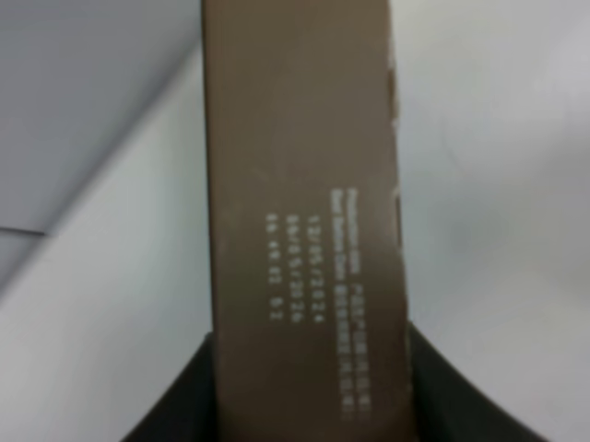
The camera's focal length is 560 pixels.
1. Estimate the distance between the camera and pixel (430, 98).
around 7.2 inches
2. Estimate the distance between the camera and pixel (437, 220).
around 7.0 inches
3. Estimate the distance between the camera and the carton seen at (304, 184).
around 3.6 inches
